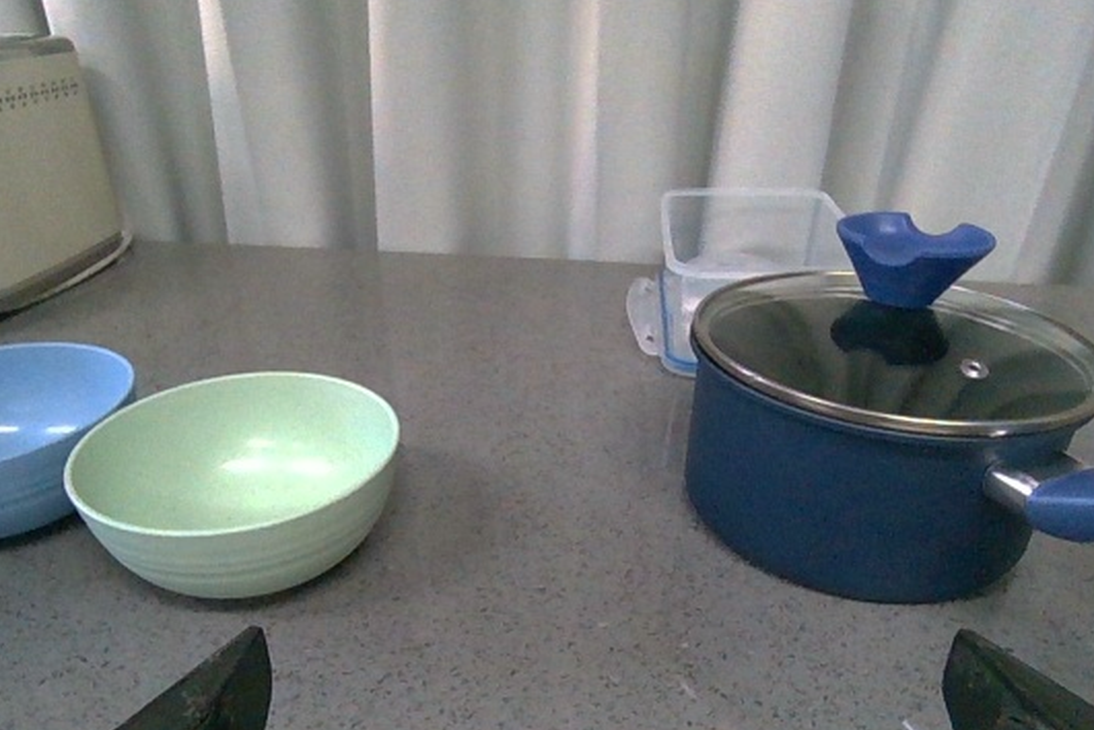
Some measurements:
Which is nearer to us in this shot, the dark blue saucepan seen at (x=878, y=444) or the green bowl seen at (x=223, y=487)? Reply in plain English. Between the dark blue saucepan seen at (x=878, y=444) and the green bowl seen at (x=223, y=487), the one closer to the camera is the dark blue saucepan.
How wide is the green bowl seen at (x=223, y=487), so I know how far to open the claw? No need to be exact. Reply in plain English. For the green bowl seen at (x=223, y=487), the width is 13 cm.
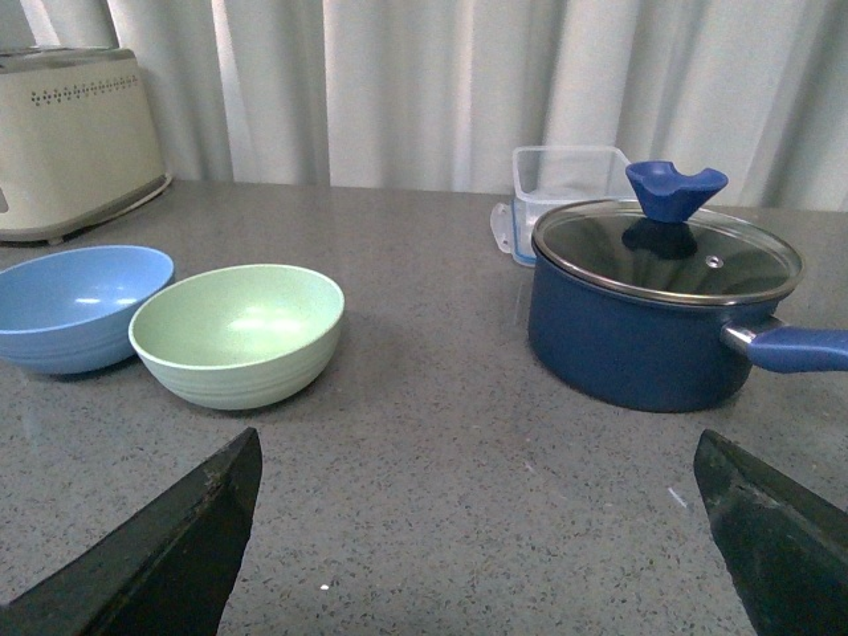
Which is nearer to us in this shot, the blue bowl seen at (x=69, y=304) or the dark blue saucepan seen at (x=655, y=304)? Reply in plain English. Between the blue bowl seen at (x=69, y=304) and the dark blue saucepan seen at (x=655, y=304), the one closer to the camera is the dark blue saucepan.
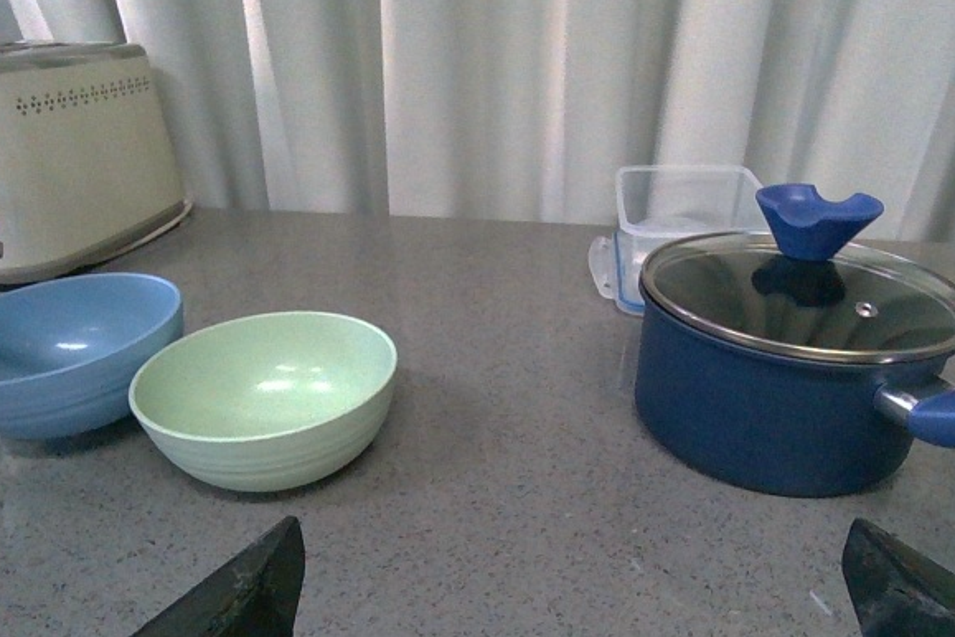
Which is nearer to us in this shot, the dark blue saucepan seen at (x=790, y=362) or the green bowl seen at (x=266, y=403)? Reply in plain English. Between the dark blue saucepan seen at (x=790, y=362) and the green bowl seen at (x=266, y=403), the one closer to the camera is the dark blue saucepan.
